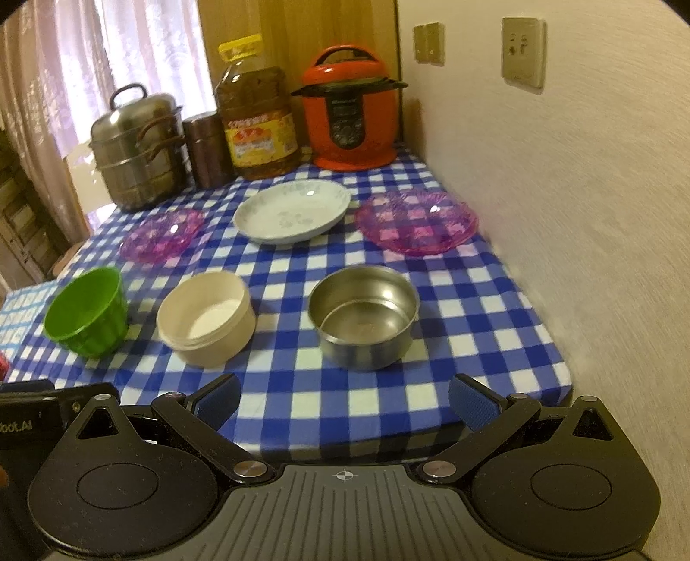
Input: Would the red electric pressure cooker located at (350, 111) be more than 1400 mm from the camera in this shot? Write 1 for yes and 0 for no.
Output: 0
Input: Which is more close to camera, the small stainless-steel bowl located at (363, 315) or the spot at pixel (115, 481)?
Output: the spot at pixel (115, 481)
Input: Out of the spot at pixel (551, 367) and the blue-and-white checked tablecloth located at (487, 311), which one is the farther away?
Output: the blue-and-white checked tablecloth located at (487, 311)
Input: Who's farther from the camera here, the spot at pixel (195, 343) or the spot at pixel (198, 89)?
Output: the spot at pixel (198, 89)
